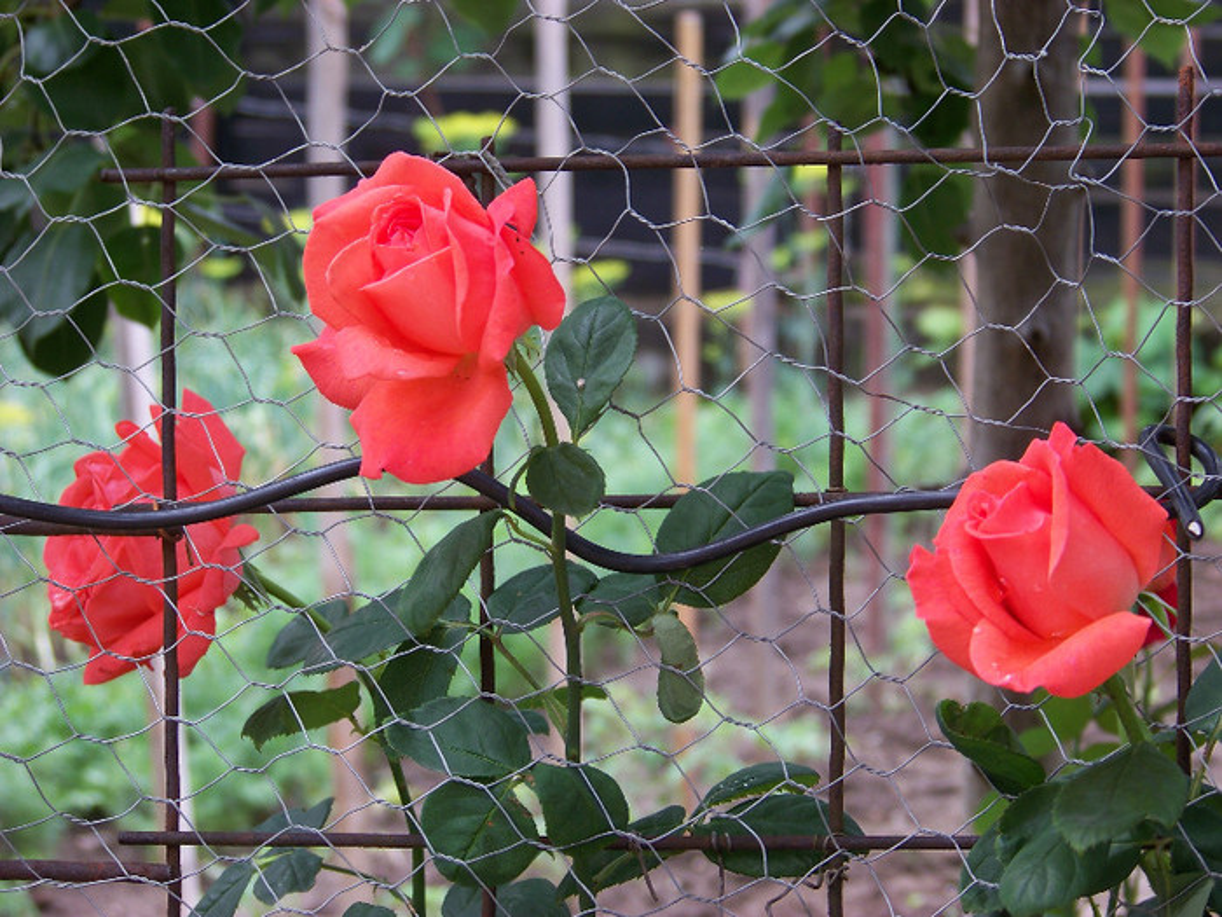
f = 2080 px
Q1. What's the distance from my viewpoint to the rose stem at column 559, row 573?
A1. 65.9 cm

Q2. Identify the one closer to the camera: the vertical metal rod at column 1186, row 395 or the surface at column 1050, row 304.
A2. the vertical metal rod at column 1186, row 395

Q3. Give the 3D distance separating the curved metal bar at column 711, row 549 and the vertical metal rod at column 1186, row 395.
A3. 15.6 cm

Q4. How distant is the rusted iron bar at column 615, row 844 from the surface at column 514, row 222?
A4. 20.4 cm

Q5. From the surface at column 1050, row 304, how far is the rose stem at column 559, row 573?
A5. 25.2 cm

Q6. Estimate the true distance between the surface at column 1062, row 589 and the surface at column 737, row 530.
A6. 12.5 cm

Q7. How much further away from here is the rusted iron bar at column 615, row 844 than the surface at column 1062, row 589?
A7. 8.9 cm

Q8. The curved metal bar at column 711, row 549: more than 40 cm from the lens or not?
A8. yes

